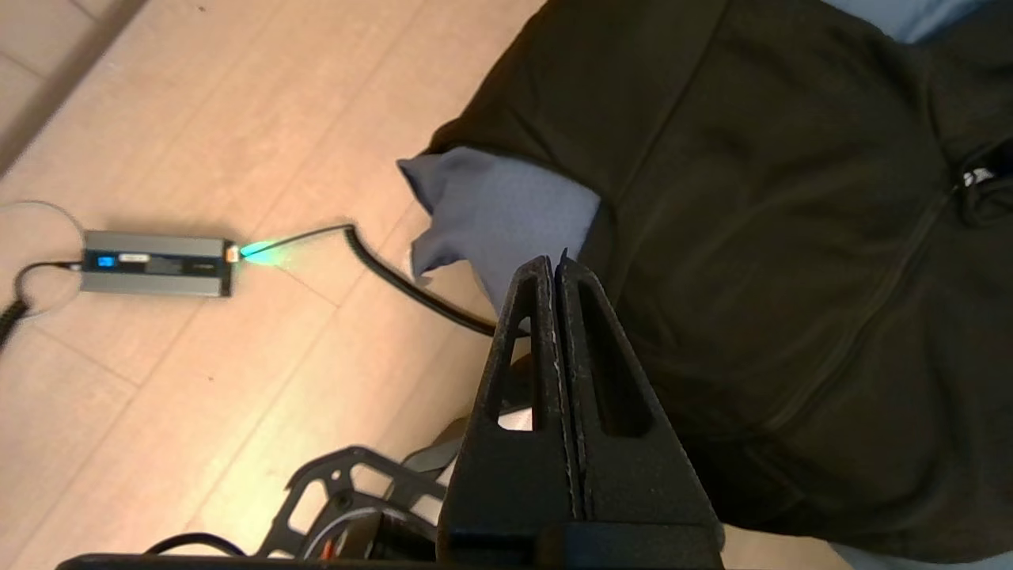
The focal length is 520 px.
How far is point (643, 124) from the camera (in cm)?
41.6
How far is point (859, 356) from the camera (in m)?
0.456
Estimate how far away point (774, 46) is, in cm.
43.4
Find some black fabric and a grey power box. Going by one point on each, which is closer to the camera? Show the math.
Black fabric: pixel (772, 137), depth ≈ 43.1 cm
Grey power box: pixel (138, 264), depth ≈ 87.0 cm
Depths: 43.1 < 87.0
Answer: black fabric
